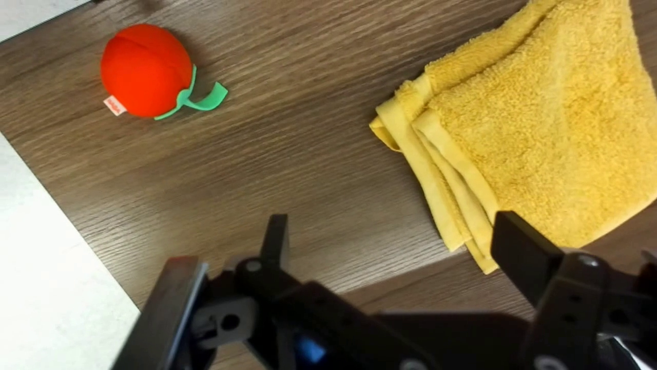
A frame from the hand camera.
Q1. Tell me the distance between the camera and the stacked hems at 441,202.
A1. 11.6 inches

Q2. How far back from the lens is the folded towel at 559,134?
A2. 10.8 inches

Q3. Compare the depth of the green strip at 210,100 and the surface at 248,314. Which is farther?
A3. the green strip at 210,100

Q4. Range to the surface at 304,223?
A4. 12.3 inches

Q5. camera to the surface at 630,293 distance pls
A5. 4.2 inches

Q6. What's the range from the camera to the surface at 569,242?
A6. 12.2 inches

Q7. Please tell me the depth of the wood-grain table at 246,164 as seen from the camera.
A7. 11.4 inches

